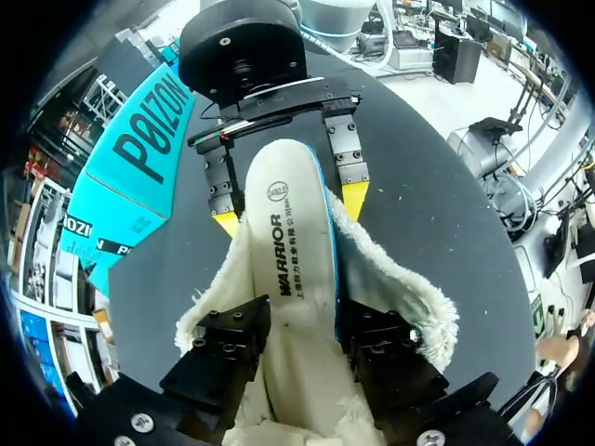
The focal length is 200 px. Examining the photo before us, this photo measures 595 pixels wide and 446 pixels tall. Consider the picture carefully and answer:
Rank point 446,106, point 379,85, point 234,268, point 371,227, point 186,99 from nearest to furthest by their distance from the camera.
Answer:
point 234,268
point 371,227
point 379,85
point 186,99
point 446,106

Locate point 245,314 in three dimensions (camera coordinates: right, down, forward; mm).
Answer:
(-28, 41, 85)

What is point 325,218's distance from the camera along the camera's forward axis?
0.106 meters

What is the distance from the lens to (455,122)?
3.092ft

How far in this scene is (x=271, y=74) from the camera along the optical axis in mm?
96

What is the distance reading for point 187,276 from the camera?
0.198 meters

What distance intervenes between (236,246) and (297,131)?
172mm

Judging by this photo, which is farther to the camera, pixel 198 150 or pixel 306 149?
pixel 198 150

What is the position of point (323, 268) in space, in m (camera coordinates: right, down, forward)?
(0.011, 0.022, 0.105)

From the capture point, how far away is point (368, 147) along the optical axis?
7.29 inches

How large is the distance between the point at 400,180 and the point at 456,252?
0.275 ft

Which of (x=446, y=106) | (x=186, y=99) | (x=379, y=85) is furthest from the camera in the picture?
(x=446, y=106)

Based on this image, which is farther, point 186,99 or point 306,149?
point 186,99

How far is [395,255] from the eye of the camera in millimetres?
145

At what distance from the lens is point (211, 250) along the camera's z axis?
0.651 ft

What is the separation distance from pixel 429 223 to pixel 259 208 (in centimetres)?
13.8

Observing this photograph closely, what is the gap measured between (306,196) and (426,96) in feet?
5.695

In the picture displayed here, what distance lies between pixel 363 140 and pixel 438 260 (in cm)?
14.1

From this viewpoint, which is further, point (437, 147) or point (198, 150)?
point (437, 147)

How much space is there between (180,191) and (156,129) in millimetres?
131

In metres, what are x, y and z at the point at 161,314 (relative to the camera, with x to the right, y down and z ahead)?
(-0.191, 0.115, 0.194)

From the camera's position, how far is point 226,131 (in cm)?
12.7

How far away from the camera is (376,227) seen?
0.515ft
